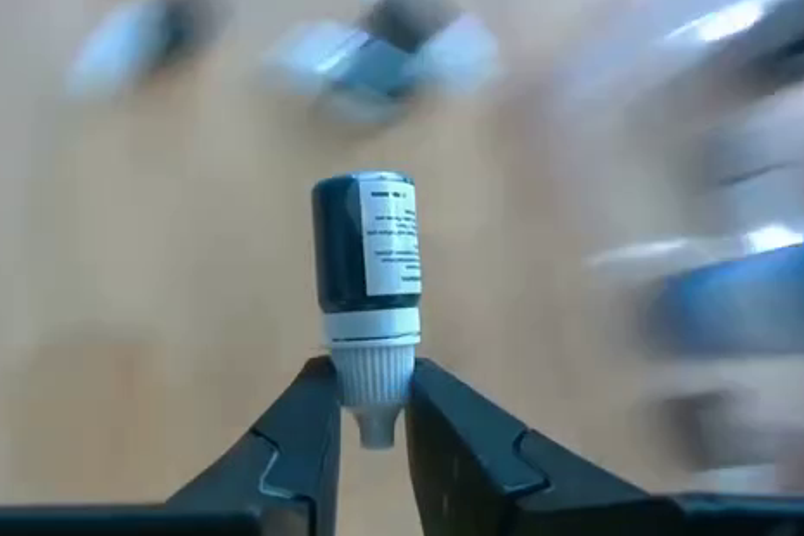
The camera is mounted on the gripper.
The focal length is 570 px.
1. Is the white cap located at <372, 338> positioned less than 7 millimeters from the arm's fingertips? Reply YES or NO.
NO
